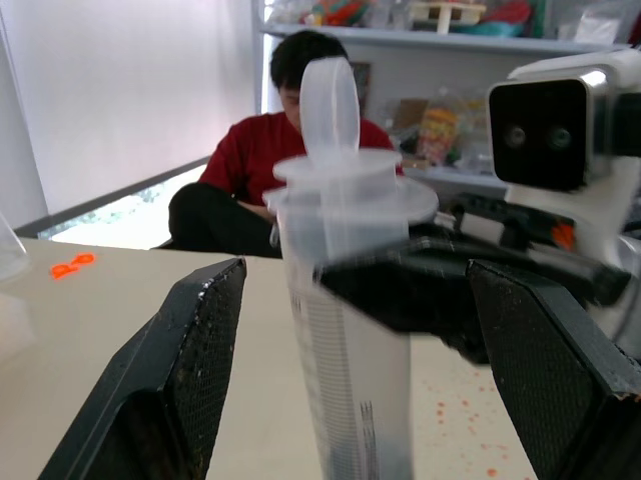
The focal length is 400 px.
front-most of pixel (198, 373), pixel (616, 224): Pixel (198, 373).
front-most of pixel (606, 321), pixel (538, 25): Pixel (606, 321).
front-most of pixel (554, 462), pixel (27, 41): Pixel (554, 462).
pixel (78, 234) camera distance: 98.2 cm.
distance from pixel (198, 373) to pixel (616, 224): 15.2 cm.
